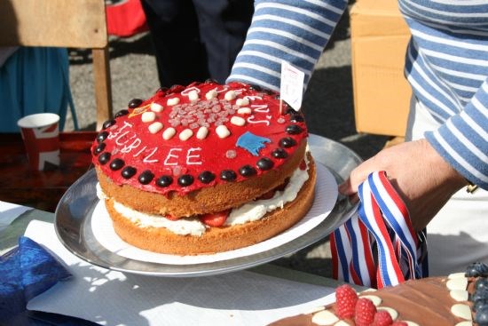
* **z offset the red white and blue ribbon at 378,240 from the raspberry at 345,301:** 183 mm
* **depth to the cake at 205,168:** 1121 mm
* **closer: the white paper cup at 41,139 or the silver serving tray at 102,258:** the silver serving tray
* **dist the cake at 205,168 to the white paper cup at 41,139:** 476 mm
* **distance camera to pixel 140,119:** 1216 mm
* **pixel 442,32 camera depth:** 1185 mm
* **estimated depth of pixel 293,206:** 1160 mm
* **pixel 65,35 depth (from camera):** 1688 mm
